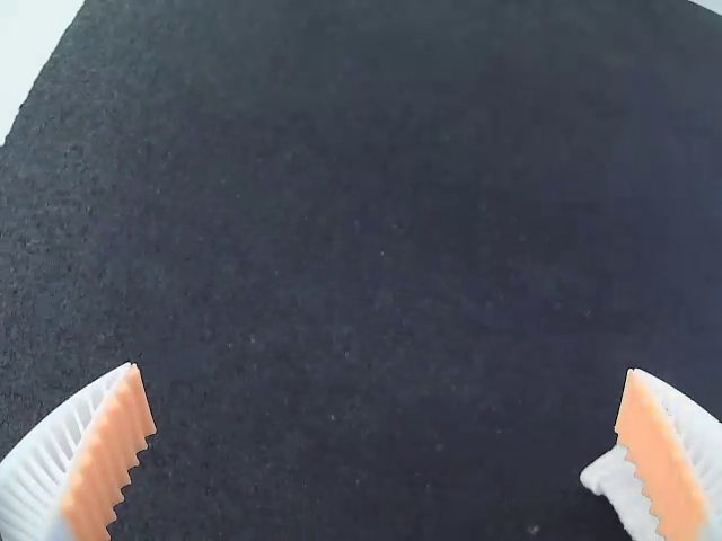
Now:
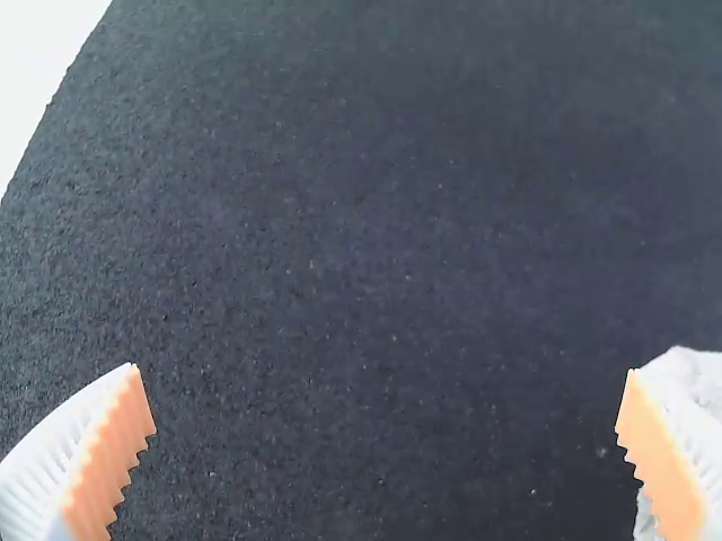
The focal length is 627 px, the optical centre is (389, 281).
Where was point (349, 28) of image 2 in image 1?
[300, 71]
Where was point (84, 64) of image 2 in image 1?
[35, 103]
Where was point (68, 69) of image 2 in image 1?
[20, 107]
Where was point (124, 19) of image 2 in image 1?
[76, 52]
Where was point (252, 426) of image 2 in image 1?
[194, 502]
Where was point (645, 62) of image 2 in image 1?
[606, 108]
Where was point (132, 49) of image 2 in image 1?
[82, 87]
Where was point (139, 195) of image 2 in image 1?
[84, 256]
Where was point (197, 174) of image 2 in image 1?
[141, 235]
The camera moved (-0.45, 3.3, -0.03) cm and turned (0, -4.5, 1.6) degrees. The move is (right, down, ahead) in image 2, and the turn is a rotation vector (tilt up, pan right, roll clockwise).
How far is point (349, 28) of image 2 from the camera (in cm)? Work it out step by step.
Same point in image 1: (300, 71)
Lens distortion: too large to triangulate
Depth ≈ 37.2 cm
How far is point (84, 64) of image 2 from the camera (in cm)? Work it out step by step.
Same point in image 1: (35, 103)
Lens distortion: too large to triangulate
Depth ≈ 32.8 cm
